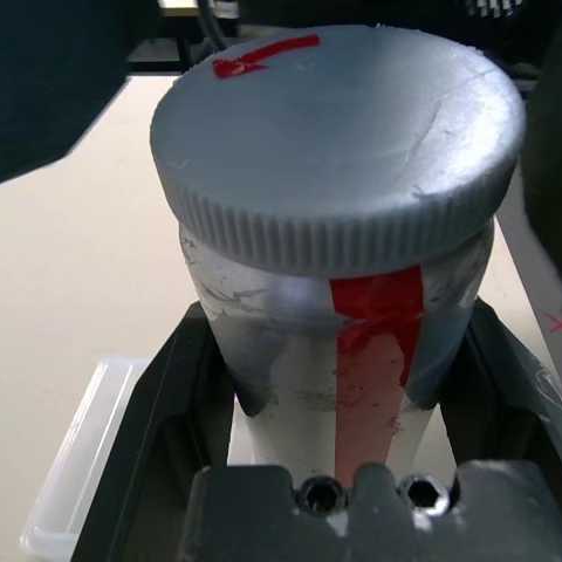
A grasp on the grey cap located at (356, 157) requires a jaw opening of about 4.9 cm.
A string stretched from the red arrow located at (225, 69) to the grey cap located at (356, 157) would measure 3.2 cm.
